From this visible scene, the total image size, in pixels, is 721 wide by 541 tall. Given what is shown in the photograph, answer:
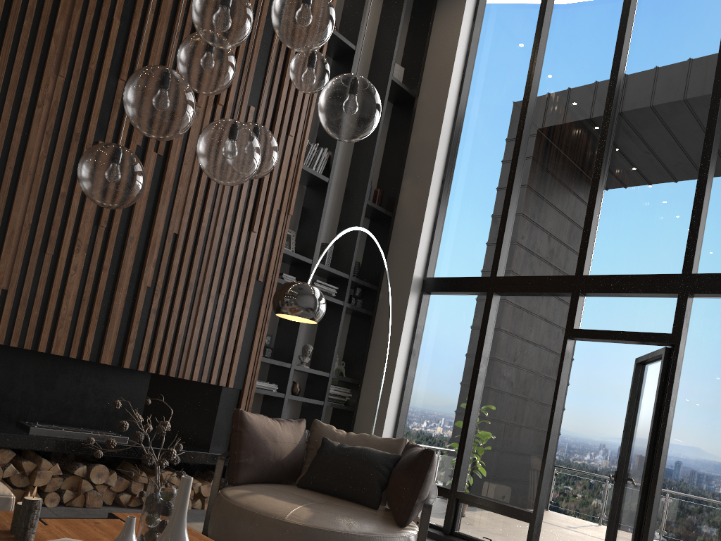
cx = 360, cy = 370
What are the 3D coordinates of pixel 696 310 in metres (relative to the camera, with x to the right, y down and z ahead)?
(2.54, -0.46, 4.66)

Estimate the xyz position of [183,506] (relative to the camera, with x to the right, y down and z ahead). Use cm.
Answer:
(-52, 40, 182)

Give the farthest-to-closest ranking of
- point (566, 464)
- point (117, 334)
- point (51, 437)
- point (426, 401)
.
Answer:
point (566, 464), point (426, 401), point (117, 334), point (51, 437)

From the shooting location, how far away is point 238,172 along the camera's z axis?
7.43 ft

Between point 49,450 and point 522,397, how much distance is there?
3.82 m

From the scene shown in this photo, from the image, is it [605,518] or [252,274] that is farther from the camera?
[605,518]

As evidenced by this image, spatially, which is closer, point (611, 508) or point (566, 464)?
point (611, 508)

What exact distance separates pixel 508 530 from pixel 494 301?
6.91ft

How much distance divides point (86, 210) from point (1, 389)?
1.43m

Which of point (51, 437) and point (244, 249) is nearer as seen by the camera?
point (51, 437)

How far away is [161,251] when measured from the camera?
4701 millimetres

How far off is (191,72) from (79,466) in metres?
2.88

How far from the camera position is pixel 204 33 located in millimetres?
1878

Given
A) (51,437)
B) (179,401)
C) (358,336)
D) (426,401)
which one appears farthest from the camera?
(358,336)

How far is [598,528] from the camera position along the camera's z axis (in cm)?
893

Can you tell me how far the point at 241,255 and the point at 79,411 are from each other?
180 centimetres

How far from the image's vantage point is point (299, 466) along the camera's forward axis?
14.8 feet

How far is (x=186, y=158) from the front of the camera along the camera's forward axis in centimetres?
476

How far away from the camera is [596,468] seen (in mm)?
22176

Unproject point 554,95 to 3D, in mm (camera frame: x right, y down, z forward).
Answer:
(1849, -2624, 5875)

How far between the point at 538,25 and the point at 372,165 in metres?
2.08

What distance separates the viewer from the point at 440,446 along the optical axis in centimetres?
606

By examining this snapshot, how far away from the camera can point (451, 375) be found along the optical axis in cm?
612
